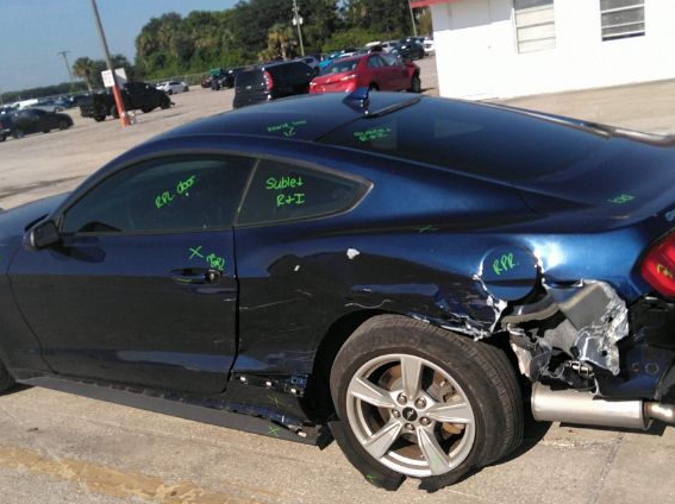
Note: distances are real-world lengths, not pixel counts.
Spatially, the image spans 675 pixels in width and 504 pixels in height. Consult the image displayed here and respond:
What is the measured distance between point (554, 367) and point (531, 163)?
35.8 inches

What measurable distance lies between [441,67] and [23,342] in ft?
60.6

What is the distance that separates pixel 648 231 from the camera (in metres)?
2.77

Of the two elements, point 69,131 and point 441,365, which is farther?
point 69,131

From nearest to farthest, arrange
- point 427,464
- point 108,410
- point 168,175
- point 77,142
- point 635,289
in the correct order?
point 635,289 < point 427,464 < point 168,175 < point 108,410 < point 77,142

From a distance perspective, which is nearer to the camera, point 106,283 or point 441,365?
point 441,365

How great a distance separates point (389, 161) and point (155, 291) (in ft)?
4.37

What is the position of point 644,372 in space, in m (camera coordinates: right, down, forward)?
(1.13, 0.44, 2.82)

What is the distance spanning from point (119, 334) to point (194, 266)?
68cm

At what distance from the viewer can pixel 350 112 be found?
3.86 m

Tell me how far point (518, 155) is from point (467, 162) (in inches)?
11.1

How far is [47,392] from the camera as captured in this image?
198 inches

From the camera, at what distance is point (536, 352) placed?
9.57 ft

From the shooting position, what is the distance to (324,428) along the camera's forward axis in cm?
349

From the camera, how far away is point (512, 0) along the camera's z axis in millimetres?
19717

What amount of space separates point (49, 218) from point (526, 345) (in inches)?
108

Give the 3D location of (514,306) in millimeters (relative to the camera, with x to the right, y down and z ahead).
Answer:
(661, 202, 2867)

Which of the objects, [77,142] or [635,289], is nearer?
[635,289]

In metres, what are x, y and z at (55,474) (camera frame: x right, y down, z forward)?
(-1.45, 1.14, 3.93)

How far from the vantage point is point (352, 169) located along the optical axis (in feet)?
10.9

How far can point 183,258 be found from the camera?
366 cm

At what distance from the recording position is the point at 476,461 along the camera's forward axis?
314cm

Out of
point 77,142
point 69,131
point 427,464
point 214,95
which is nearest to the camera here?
point 427,464
